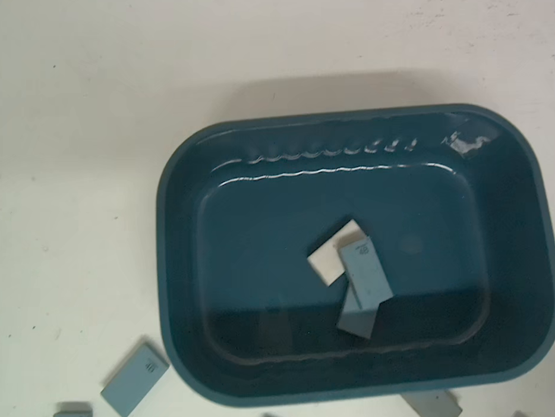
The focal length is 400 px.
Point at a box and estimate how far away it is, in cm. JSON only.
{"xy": [177, 258], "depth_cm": 26.1}
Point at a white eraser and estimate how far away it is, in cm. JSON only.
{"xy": [327, 258], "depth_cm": 29.6}
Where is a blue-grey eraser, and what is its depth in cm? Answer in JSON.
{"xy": [365, 275], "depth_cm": 28.5}
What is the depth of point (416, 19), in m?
0.343
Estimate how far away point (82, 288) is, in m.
0.302
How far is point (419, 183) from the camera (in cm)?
31.5
